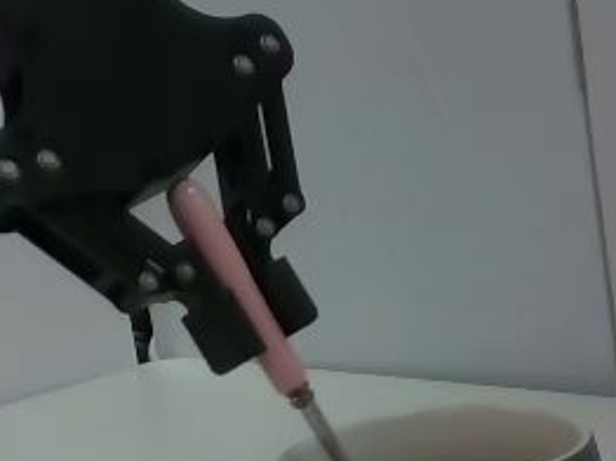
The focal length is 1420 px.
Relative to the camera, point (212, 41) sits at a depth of 0.373 meters.
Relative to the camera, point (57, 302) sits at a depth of 1.038 meters.
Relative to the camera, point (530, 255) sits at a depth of 0.776 meters.
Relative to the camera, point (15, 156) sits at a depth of 0.351 meters.
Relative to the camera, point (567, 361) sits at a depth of 0.775 meters.
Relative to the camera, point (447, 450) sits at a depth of 0.407 meters.
